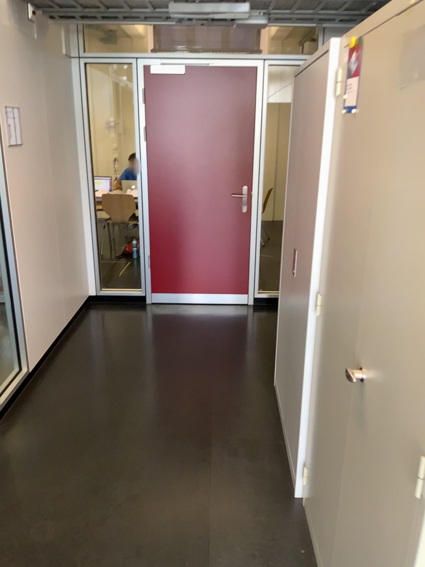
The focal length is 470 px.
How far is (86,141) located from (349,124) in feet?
10.2

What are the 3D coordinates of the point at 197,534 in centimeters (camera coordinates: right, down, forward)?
(-6, 105, 193)

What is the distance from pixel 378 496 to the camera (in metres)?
1.15

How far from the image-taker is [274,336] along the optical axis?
3176 millimetres

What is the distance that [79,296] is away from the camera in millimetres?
4199

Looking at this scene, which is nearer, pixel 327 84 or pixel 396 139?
pixel 396 139

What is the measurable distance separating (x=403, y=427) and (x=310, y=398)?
98cm

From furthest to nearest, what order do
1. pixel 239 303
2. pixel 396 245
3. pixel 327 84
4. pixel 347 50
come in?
pixel 239 303, pixel 327 84, pixel 347 50, pixel 396 245

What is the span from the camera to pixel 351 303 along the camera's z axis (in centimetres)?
144

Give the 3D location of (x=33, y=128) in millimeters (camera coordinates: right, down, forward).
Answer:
(-1131, -943, 2982)

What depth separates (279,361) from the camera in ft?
8.52

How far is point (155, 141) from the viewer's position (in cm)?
407

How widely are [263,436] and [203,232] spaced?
7.27 ft

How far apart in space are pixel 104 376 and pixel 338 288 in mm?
2010

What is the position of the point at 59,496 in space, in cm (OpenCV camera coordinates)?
(-68, 98, 211)

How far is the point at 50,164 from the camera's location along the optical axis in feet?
11.0

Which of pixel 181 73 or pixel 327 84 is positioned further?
pixel 181 73

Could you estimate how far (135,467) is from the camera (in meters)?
2.29

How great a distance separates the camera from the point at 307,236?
2285mm

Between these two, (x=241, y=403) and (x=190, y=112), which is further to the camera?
(x=190, y=112)

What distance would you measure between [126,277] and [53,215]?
1.40 m

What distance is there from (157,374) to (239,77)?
98.4 inches

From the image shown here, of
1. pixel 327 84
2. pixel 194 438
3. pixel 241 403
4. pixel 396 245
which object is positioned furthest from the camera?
pixel 241 403
